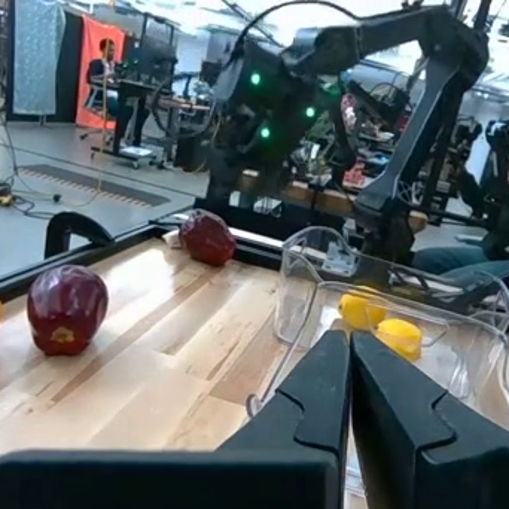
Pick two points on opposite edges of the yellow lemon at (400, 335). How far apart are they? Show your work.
Physical size: about 5.3 cm
Endpoints: (382, 321), (420, 350)
Size in pixels = sqrt((420 - 382)^2 + (350 - 321)^2) = 48 px
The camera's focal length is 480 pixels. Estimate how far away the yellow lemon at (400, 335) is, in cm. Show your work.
Distance = focal length * physical size / size in pixels = 480 * 5.3 / 48 = 53.0 cm
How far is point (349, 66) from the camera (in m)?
0.581
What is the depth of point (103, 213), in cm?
370.8
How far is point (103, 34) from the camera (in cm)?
453.3
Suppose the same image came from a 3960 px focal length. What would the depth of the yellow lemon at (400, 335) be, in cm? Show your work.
Distance = focal length * physical size / size in pixels = 3960 * 5.3 / 48 = 437.2 cm
